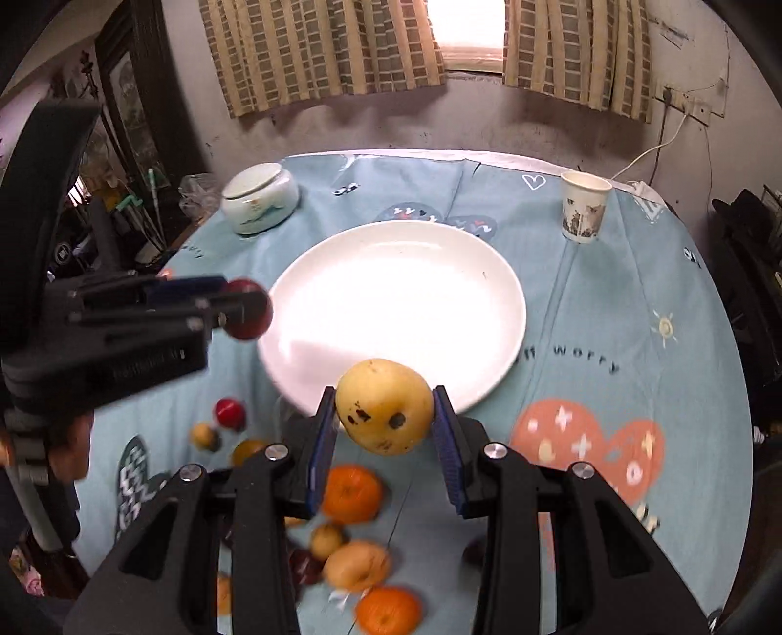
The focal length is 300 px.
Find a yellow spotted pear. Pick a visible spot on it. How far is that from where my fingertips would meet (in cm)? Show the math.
Where the fingertips would meet: pixel (390, 401), depth ≈ 12.9 cm
Yellow spotted pear: pixel (384, 412), depth ≈ 9.2 cm
Ahead = object depth − fingertip depth = 9.2 − 12.9 = -3.7 cm
Right of the fingertips ≈ -0.2 cm
Down from the fingertips ≈ -0.7 cm
Straight-line distance = √(ahead² + right² + down²) = √((-3.7)² + (-0.2)² + (-0.7)²) = 3.8 cm
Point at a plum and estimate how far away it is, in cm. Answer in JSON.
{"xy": [255, 328], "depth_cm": 17.2}
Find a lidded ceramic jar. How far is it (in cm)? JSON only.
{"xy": [259, 198], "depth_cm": 39.4}
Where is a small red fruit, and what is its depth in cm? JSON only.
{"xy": [230, 412], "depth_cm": 23.5}
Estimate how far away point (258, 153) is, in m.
1.138
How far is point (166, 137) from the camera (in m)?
0.961
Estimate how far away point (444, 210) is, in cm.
39.8
